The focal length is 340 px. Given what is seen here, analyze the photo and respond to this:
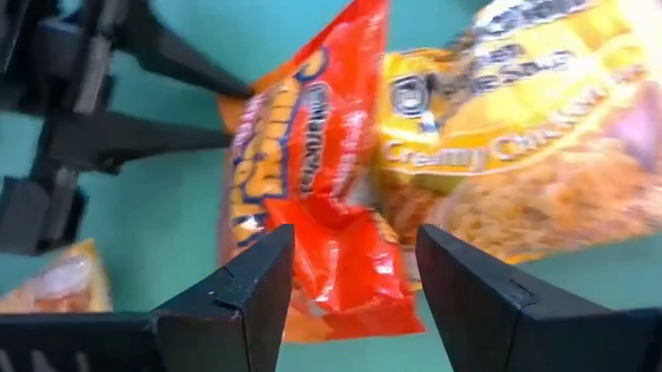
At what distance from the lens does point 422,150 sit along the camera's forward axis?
0.137 m

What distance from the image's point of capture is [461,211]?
13.2 centimetres

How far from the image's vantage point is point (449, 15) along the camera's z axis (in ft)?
0.603

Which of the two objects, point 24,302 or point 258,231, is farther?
point 24,302

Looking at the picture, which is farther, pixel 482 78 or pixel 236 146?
pixel 236 146

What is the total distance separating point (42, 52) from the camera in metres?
0.159

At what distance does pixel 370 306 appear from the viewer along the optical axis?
10.6 centimetres

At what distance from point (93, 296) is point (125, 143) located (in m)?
0.086

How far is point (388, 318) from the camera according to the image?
0.354 feet

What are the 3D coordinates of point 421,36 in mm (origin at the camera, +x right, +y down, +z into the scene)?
(50, -82, 186)

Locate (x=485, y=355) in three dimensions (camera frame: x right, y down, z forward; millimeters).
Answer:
(33, 36, 71)

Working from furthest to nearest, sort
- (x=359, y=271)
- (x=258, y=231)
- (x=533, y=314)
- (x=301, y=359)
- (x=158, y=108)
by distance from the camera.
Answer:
(x=158, y=108), (x=301, y=359), (x=258, y=231), (x=359, y=271), (x=533, y=314)

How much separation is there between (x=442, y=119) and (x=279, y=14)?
0.138 m

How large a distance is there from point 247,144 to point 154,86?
12.3 centimetres

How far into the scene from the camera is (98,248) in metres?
0.224

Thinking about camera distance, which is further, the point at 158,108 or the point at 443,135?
the point at 158,108

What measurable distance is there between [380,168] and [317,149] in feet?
0.095

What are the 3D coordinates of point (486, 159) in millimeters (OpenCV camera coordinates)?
(58, -10, 127)

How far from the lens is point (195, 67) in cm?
20.1

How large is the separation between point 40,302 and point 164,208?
77 mm

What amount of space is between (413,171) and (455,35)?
3.70 inches

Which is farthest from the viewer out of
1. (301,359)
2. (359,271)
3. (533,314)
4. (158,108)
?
(158,108)

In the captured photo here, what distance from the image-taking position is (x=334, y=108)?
5.21 inches
